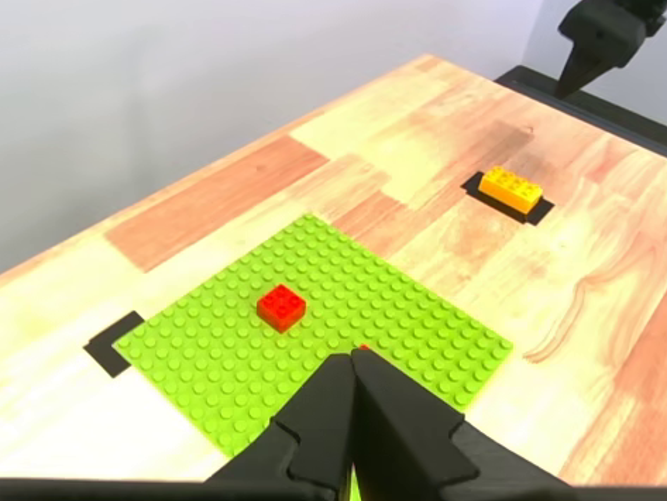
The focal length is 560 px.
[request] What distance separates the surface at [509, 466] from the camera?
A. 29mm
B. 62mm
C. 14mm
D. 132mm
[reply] B.
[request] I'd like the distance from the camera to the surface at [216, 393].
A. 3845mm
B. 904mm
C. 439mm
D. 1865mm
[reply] C.
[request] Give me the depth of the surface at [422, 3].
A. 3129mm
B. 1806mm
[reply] B.
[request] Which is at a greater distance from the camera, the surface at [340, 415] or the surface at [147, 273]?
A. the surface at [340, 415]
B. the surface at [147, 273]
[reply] B.
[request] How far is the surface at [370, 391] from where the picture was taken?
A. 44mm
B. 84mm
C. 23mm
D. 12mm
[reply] B.
